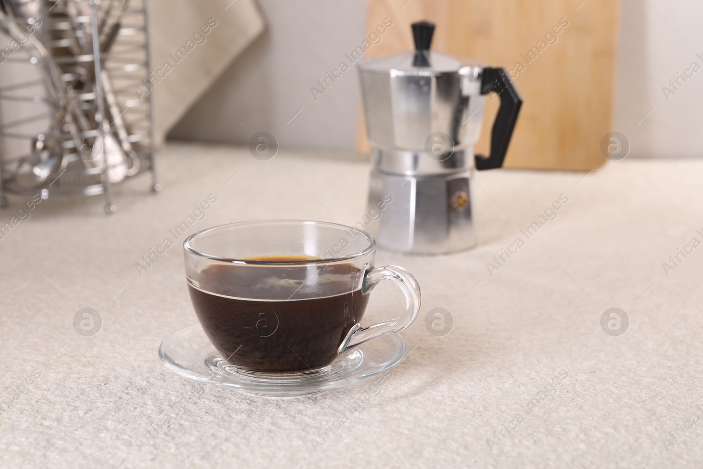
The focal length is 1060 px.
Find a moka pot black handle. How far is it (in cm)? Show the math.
Location: (502, 117)
Edges: (495, 168), (503, 68)
Apparent span = sqrt((503 - 495)**2 + (168 - 68)**2) = 100 px
Physical span ~ 7.8 cm
Distance from the camera = focal length * physical span / apparent span = 1060 * 7.8 / 100 = 82.7 cm
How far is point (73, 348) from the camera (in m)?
0.617
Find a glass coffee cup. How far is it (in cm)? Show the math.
Location: (289, 292)
Edges: (188, 285), (420, 300)
Apparent span = sqrt((420 - 188)**2 + (300 - 285)**2) = 232 px
Physical span ~ 11.6 cm
Distance from the camera = focal length * physical span / apparent span = 1060 * 11.6 / 232 = 53.0 cm
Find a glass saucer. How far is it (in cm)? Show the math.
Location: (222, 373)
Edges: (159, 356), (401, 361)
Apparent span = sqrt((401 - 159)**2 + (361 - 356)**2) = 242 px
Physical span ~ 12.3 cm
Distance from the camera = focal length * physical span / apparent span = 1060 * 12.3 / 242 = 53.9 cm
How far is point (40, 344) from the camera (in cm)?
62.4
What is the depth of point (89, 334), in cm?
64.1
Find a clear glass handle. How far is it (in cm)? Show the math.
Location: (391, 323)
Edges: (342, 353), (410, 273)
Apparent span = sqrt((410 - 342)**2 + (353 - 273)**2) = 105 px
Physical span ~ 5.4 cm
Distance from the camera = focal length * physical span / apparent span = 1060 * 5.4 / 105 = 54.5 cm
